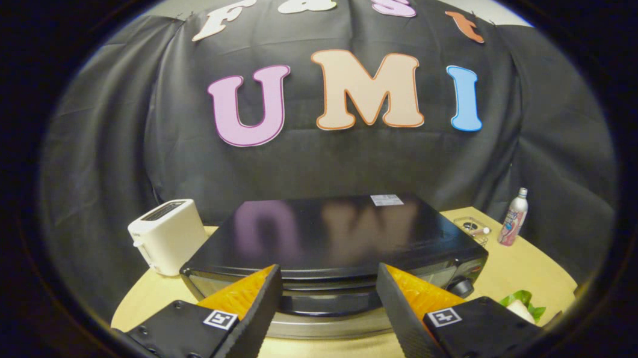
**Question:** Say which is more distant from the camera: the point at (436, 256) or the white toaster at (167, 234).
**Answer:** The white toaster at (167, 234) is the farther one.

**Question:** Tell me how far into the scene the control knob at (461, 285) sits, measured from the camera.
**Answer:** 5.9 inches from the camera.

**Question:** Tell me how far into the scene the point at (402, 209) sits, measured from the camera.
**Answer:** 10.9 inches.

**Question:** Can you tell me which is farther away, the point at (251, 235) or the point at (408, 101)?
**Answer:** Looks like the point at (408, 101).

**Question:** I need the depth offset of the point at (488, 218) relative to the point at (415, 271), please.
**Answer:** by 14.8 inches

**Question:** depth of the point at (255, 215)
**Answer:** Maybe 11.5 inches.

